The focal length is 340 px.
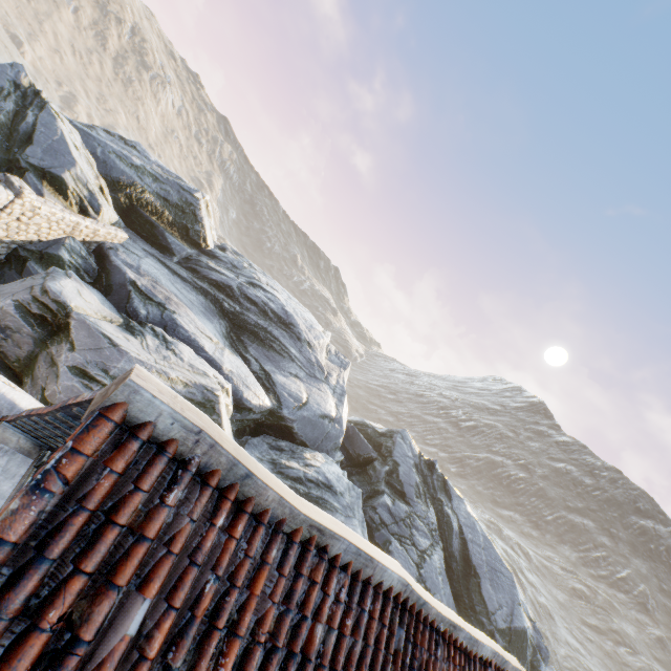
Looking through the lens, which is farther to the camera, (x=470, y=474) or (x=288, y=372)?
(x=470, y=474)

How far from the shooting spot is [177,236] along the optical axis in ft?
63.7

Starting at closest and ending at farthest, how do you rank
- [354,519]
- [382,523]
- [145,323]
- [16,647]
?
1. [16,647]
2. [145,323]
3. [354,519]
4. [382,523]

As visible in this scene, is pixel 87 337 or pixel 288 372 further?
pixel 288 372

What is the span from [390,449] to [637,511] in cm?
9135

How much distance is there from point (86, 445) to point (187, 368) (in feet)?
30.3

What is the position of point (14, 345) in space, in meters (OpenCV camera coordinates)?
(-8.07, 0.25, 8.43)

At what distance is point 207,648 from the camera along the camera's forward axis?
6.53 ft

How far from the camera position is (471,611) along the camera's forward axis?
54.5ft

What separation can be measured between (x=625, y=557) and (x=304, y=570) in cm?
9638

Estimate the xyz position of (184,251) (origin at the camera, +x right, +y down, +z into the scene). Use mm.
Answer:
(-8297, -4622, 18375)

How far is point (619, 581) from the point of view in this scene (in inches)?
2430

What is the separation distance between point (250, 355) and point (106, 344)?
8637 millimetres

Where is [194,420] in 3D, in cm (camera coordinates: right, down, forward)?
(-89, 54, 212)

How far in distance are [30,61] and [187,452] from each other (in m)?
99.7

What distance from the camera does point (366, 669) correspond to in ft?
9.52

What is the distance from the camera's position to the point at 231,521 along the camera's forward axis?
230cm

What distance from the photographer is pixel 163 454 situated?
200 centimetres

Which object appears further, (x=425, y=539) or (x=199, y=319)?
(x=425, y=539)

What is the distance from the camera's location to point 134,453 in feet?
6.21

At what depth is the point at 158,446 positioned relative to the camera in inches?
79.5

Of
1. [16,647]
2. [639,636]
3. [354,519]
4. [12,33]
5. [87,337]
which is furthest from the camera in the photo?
[12,33]

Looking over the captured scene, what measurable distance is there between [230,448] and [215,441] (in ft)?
0.50
